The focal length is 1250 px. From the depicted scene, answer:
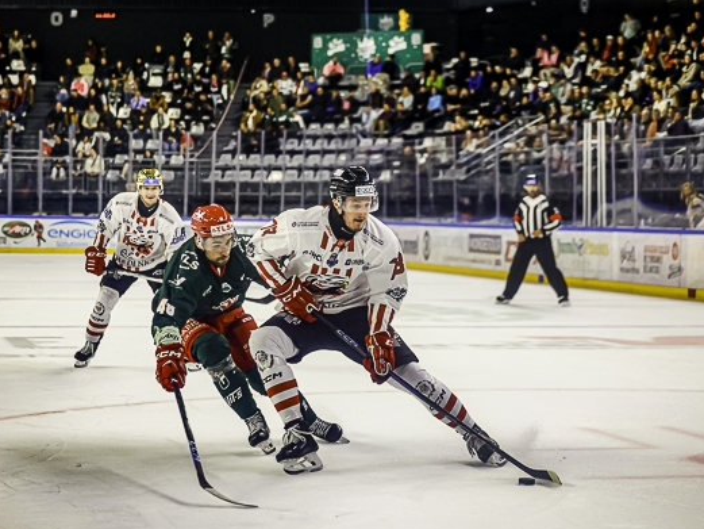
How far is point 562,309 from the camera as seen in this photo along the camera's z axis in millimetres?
14495

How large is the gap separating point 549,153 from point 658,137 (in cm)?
235

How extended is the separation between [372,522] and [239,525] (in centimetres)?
48

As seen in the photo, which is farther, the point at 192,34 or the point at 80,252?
the point at 192,34

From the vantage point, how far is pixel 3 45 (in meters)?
28.9

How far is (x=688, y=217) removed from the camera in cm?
1566

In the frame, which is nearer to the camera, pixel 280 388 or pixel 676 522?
pixel 676 522

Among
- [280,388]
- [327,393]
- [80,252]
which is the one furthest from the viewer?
[80,252]

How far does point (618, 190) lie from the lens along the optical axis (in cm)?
1685

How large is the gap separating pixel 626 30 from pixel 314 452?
796 inches

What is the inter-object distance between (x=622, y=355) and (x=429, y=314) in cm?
386

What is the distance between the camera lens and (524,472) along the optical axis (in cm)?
535

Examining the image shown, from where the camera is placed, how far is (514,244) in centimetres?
1905

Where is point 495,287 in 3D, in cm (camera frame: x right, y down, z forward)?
(207, 33, 1799)

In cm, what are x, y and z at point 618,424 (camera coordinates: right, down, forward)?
(144, 86, 674)

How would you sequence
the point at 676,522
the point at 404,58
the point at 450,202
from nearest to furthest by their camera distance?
1. the point at 676,522
2. the point at 450,202
3. the point at 404,58

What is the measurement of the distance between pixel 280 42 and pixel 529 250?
17.6 meters

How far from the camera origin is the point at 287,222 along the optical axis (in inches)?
230

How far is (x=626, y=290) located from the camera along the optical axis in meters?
17.0

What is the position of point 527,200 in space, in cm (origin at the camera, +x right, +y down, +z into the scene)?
(217, -78, 1541)

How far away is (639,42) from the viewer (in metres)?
23.8

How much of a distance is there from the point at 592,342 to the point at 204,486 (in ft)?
21.4

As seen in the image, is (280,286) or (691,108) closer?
(280,286)
